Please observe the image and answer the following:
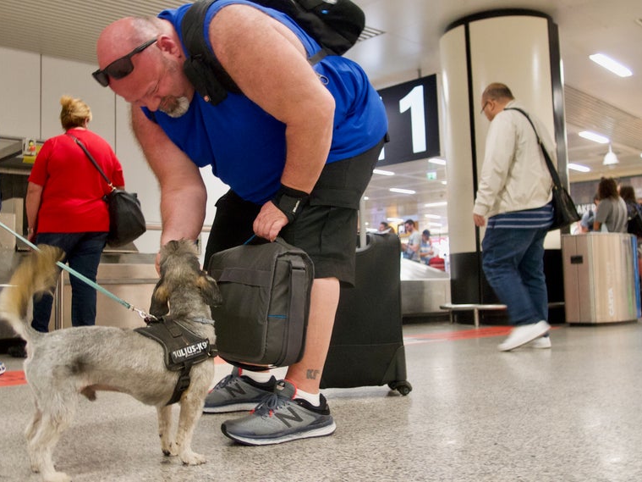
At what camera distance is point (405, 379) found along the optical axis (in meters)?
2.55

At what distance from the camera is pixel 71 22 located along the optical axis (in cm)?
691

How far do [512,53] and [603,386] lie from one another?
5308 mm

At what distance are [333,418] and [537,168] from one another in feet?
8.90

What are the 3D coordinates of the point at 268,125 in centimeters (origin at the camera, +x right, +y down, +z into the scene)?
(-15, -33, 187)

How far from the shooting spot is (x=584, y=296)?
657 cm

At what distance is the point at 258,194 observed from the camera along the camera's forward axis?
210 cm

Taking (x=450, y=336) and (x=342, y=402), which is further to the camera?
(x=450, y=336)

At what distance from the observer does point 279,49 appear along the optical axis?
1.66m

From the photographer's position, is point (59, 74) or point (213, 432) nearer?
point (213, 432)

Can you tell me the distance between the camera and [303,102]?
169 centimetres

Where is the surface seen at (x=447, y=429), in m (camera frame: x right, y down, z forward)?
(0.37, 0.55, 1.90)

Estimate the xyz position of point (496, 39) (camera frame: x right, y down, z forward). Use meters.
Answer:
(1.94, -2.23, 7.16)

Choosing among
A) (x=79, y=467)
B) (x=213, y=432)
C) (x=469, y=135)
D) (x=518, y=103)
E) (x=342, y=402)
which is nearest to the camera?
(x=79, y=467)

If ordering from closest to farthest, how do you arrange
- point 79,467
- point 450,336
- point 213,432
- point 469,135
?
1. point 79,467
2. point 213,432
3. point 450,336
4. point 469,135

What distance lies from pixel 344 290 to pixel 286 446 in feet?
2.67

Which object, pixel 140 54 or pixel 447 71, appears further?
pixel 447 71

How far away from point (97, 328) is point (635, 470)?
4.09ft

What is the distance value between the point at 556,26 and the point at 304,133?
6826 millimetres

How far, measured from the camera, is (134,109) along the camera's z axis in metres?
2.12

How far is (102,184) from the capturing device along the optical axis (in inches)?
158

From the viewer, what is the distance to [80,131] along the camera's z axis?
158 inches

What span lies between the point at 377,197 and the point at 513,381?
18.3m
